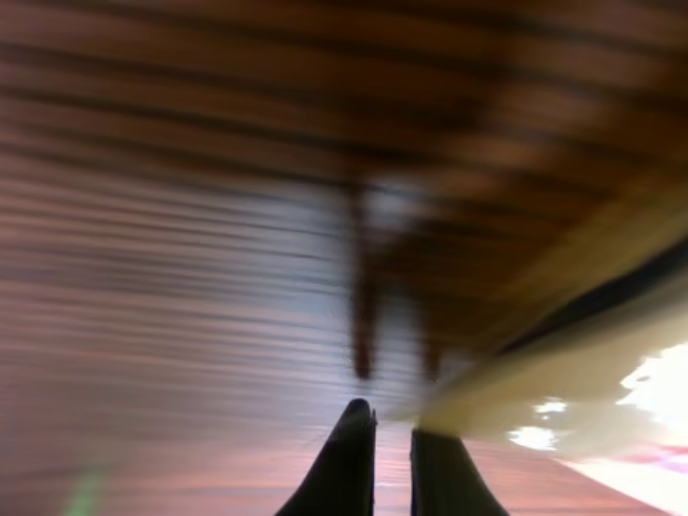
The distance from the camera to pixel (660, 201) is 6.0 centimetres.
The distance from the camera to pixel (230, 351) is 9.3 centimetres.
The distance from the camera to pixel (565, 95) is 5.1 centimetres.
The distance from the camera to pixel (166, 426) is 11.9 centimetres.
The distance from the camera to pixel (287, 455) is 12.7 centimetres.
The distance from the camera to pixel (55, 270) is 8.0 centimetres.
